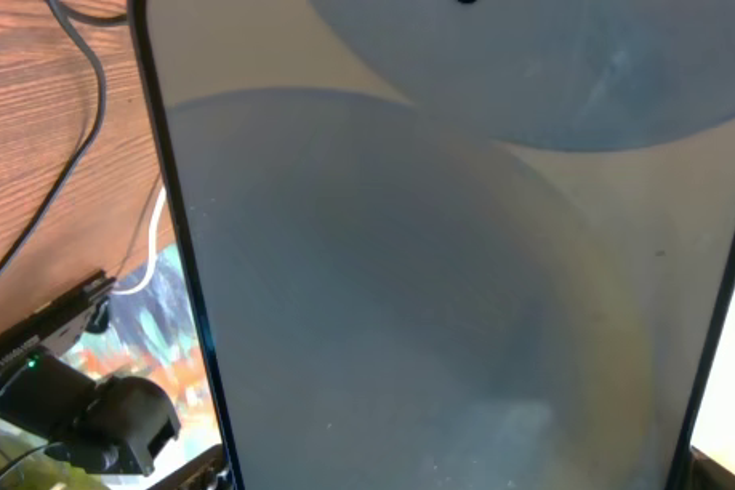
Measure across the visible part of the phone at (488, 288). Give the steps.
Actual size ~ 7.9 cm
Endpoints: (192, 288), (732, 288)
Size in pixels = 732 - 192 = 540 px
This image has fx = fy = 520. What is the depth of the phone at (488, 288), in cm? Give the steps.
Depth = focal length * actual size / size in pixels = 520 * 7.9 / 540 = 7.6 cm
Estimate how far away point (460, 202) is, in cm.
7.2
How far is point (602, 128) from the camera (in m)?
0.068
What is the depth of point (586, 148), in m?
0.069
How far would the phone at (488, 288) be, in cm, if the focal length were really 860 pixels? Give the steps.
Depth = focal length * actual size / size in pixels = 860 * 7.9 / 540 = 12.6 cm
